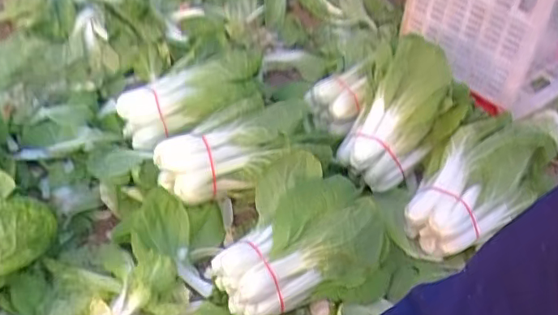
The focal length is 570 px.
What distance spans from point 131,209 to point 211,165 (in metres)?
0.150

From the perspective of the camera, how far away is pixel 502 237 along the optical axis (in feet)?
1.132

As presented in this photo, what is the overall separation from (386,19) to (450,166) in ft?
2.247

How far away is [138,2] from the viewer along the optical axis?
129.0cm

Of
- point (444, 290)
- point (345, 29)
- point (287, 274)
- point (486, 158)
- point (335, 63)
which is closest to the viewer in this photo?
point (444, 290)

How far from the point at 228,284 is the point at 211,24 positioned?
2.281 feet

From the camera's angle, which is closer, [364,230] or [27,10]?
[364,230]

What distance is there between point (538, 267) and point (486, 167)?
62.5 centimetres

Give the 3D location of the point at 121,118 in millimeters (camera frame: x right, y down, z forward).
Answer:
(-293, -73, 1066)

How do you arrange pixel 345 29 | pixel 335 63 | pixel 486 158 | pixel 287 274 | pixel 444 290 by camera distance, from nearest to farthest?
1. pixel 444 290
2. pixel 287 274
3. pixel 486 158
4. pixel 335 63
5. pixel 345 29

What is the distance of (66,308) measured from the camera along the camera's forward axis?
2.673 feet

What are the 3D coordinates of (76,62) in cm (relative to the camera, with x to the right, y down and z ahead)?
(-43.0, -20.1, 121.9)

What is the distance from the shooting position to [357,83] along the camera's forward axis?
112.4cm

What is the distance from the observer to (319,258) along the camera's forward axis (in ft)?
2.602

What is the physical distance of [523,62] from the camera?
1117 millimetres

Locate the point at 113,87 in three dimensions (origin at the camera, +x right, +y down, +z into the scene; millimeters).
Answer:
(-362, -153, 1251)

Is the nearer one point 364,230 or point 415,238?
point 364,230

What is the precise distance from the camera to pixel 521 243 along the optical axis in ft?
1.055

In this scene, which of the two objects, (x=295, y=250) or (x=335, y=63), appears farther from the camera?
(x=335, y=63)

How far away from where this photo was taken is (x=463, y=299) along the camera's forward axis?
33.6cm

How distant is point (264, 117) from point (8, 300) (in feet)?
1.553

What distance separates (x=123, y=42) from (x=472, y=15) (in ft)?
2.461

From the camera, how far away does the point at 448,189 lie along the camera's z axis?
895 mm
